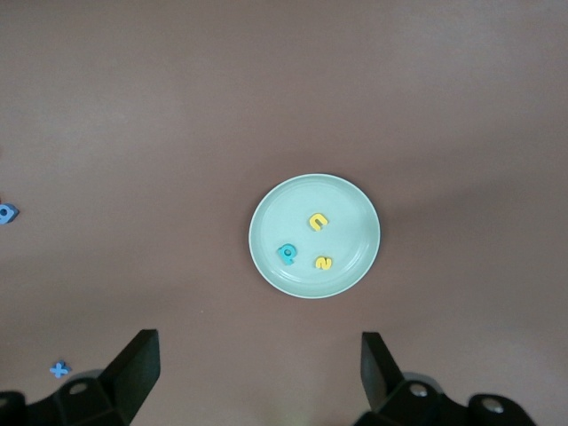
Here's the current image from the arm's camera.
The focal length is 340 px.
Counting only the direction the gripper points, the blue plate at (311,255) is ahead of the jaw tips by 38 centimetres.
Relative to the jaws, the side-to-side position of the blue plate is 5 centimetres to the right.
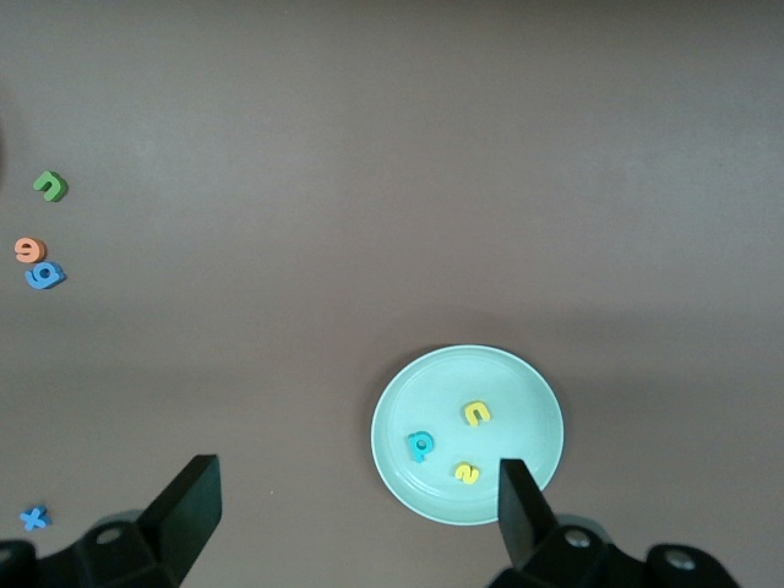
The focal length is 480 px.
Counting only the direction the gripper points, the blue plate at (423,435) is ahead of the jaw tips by 33 centimetres.
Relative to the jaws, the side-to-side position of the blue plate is 4 centimetres to the right.
